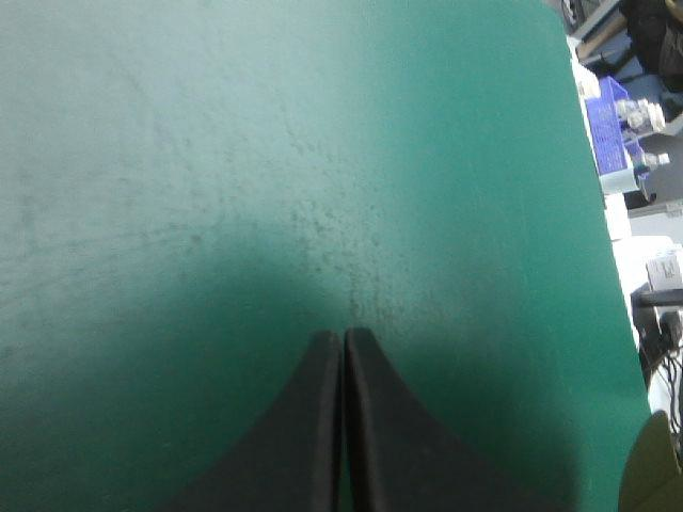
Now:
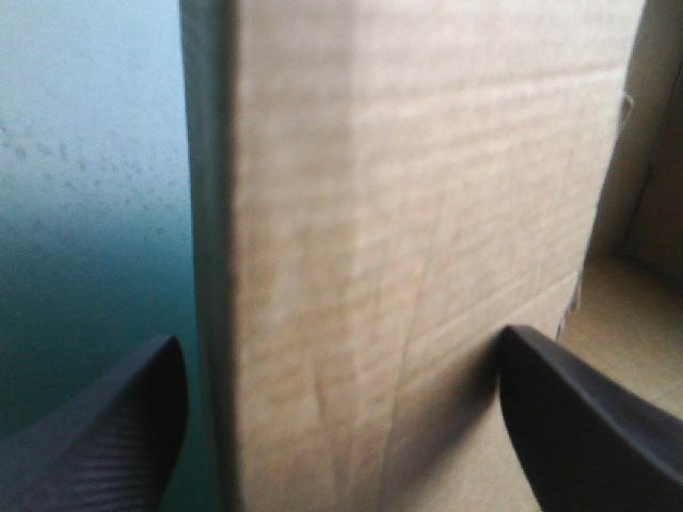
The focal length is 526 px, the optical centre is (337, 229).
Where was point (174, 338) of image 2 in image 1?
on the gripper
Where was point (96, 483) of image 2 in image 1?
on the gripper
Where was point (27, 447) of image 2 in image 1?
on the gripper
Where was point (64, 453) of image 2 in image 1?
on the gripper
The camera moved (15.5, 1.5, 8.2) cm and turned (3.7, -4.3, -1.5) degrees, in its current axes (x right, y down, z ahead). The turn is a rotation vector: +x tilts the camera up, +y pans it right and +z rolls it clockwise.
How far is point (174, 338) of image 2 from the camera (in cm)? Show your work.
Same point in image 1: it moves with the camera, so can't triangulate
Estimated depth ≈ 11.4 cm
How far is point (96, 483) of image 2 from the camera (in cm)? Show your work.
Same point in image 1: it moves with the camera, so can't triangulate
Estimated depth ≈ 8.0 cm
